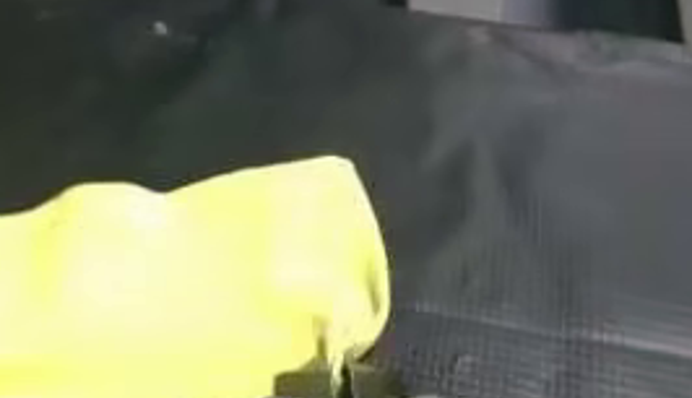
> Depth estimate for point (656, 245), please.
27 centimetres
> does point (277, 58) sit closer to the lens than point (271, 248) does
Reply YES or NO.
NO
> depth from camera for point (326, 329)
25 centimetres
